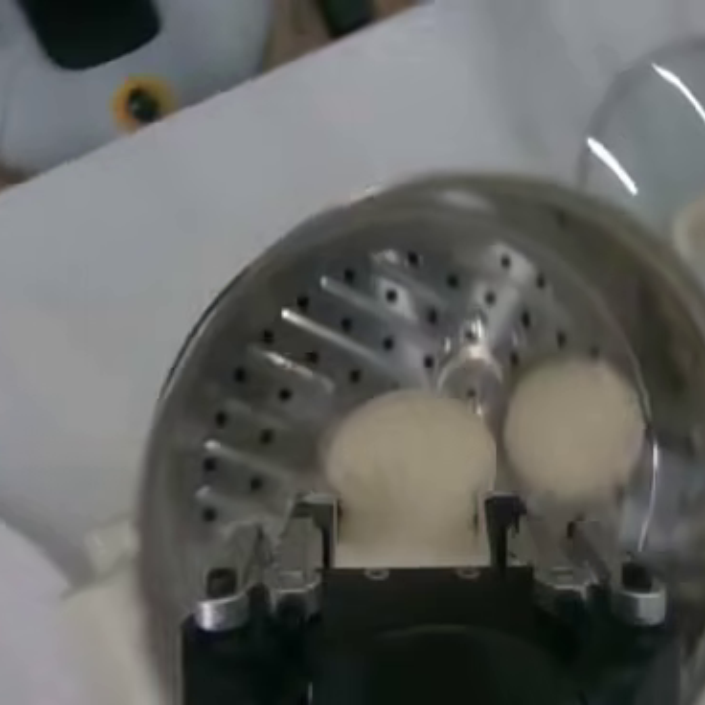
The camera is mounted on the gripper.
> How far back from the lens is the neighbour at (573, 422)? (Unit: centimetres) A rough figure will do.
Approximately 32 cm
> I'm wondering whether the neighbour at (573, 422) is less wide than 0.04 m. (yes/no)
No
